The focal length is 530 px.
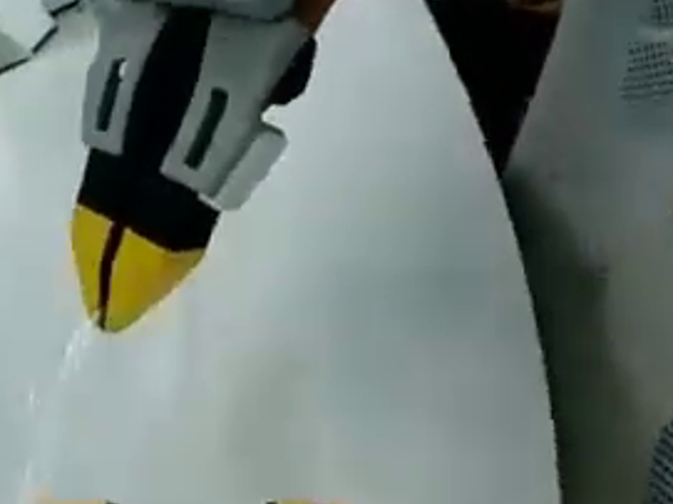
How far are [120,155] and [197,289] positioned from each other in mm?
136

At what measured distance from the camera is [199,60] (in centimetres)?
17.6

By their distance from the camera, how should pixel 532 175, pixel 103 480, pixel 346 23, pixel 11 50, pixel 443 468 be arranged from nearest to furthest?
pixel 443 468 < pixel 103 480 < pixel 532 175 < pixel 346 23 < pixel 11 50

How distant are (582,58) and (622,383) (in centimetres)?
15.5

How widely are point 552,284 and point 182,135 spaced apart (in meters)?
0.201

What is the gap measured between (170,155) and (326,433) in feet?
0.444

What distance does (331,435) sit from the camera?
0.221 m

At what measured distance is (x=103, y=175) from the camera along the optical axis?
180 millimetres

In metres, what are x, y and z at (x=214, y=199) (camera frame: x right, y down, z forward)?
(-0.040, -0.017, 0.170)

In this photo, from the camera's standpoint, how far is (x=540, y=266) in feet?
0.908

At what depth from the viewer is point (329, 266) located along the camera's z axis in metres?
0.290

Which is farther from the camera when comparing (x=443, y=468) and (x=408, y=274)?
(x=408, y=274)

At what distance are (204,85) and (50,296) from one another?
0.239 meters

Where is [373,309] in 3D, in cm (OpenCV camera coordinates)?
(1.9, 2.8, 26.4)

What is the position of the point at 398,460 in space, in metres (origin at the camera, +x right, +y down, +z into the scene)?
(0.030, 0.085, 0.208)

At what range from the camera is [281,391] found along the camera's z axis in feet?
0.796

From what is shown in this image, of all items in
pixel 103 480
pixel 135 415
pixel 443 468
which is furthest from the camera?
pixel 135 415

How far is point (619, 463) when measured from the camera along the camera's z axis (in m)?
0.184

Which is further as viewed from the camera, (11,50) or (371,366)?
(11,50)

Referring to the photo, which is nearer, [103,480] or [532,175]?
[103,480]

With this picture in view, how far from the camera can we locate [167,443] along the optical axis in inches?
9.12

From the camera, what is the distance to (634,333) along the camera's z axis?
20.1cm

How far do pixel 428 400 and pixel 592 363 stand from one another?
0.265ft
